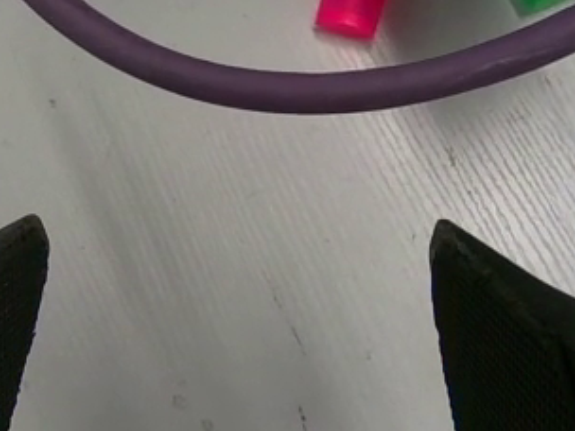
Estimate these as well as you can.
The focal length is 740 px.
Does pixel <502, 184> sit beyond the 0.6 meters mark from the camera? No
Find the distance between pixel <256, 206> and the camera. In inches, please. 12.5 inches
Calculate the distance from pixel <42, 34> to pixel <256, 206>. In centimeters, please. 12.8 centimeters
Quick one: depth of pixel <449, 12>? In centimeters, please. 31.4 centimeters
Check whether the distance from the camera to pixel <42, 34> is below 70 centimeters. Yes
